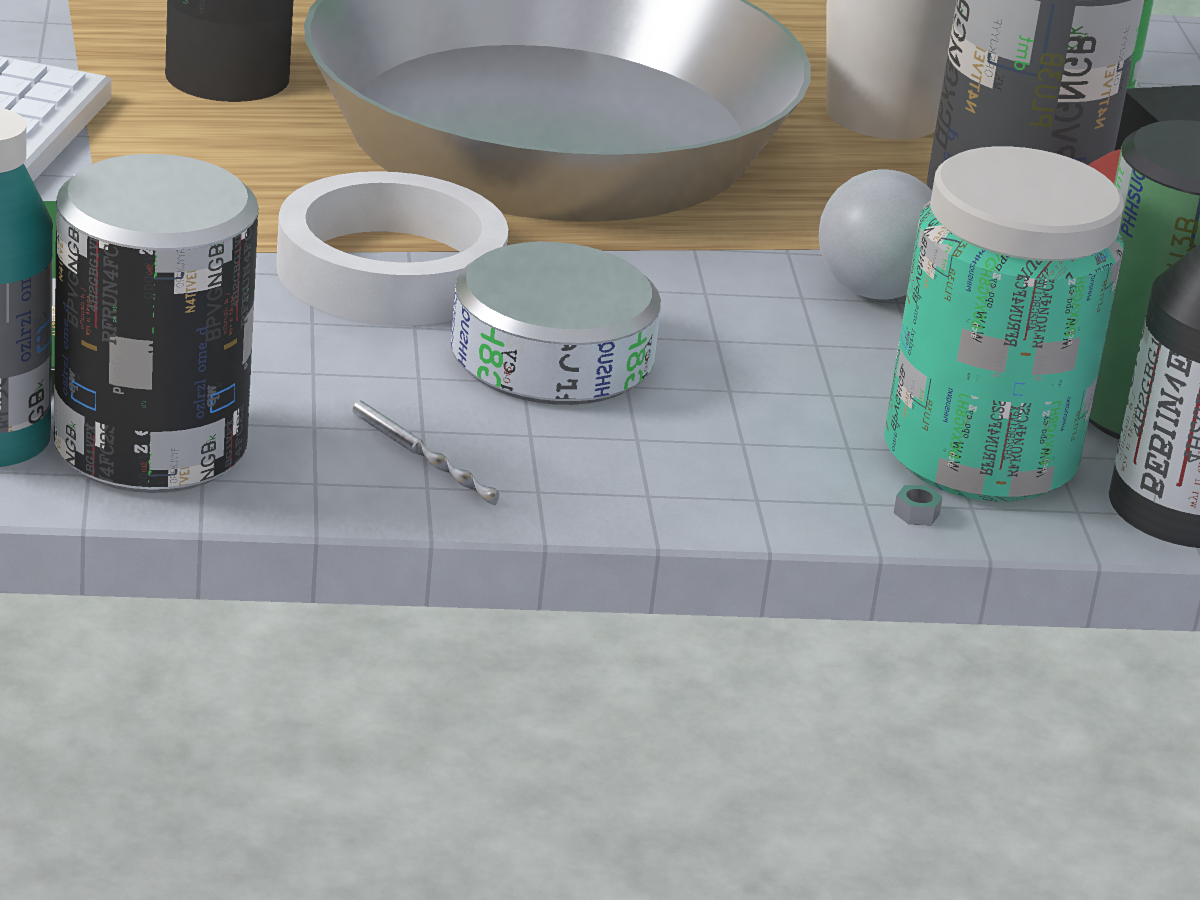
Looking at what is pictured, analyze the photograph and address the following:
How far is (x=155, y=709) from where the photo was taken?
2563 mm

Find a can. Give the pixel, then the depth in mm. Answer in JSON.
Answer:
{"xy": [555, 323], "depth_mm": 1255}

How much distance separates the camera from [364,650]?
2665mm

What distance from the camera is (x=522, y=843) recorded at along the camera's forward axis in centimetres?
245.7

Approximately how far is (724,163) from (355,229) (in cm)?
17.2

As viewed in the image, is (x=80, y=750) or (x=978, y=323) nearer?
(x=978, y=323)

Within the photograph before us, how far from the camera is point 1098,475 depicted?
1.263 meters

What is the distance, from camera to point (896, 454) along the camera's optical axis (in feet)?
4.089

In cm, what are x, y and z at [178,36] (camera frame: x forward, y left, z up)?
(148.3, 20.0, 19.6)

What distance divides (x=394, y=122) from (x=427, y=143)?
0.058ft

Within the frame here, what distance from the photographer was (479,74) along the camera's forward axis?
1.536 m

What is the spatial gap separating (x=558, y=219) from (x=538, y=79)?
0.483ft

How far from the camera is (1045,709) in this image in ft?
8.823

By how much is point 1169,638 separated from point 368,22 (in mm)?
1476

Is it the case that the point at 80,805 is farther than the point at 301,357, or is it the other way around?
the point at 80,805

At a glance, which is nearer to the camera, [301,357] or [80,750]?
[301,357]

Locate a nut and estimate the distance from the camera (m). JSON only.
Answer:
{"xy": [918, 505], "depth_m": 1.212}

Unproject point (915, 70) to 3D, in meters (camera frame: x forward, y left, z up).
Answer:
(1.504, -0.152, 0.183)

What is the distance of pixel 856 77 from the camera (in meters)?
1.513
